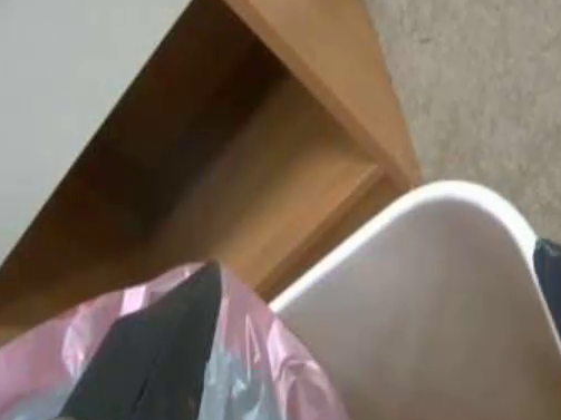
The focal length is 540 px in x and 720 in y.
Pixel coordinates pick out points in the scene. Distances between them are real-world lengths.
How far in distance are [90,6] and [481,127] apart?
36.8 centimetres

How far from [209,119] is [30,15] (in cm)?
38.9

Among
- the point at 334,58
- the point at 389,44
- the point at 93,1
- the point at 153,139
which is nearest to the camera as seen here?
the point at 93,1

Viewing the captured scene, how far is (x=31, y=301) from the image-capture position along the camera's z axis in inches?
25.16

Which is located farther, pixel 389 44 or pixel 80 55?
pixel 389 44

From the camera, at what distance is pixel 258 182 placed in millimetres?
656

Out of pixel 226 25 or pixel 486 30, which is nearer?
pixel 486 30

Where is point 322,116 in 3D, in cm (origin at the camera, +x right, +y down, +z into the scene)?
(4.9, -7.9, 60.5)

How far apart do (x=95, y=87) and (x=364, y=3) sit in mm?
418

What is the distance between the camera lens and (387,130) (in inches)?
22.02

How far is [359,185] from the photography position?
21.64 inches

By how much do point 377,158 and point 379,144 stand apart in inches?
0.47

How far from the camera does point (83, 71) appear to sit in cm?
44.4

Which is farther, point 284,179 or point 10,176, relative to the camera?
point 284,179

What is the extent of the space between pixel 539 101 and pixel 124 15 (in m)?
0.374

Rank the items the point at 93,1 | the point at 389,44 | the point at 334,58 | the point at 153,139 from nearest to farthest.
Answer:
the point at 93,1 → the point at 334,58 → the point at 389,44 → the point at 153,139

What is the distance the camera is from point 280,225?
60.3cm

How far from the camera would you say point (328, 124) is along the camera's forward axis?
0.594m

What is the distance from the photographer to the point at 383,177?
553 mm

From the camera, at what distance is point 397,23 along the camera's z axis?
26.82 inches

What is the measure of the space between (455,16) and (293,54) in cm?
24.9

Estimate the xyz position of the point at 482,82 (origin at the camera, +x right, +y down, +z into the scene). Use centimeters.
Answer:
(21.5, -10.2, 55.7)

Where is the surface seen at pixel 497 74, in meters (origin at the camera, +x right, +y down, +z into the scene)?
(0.227, -0.107, 0.545)
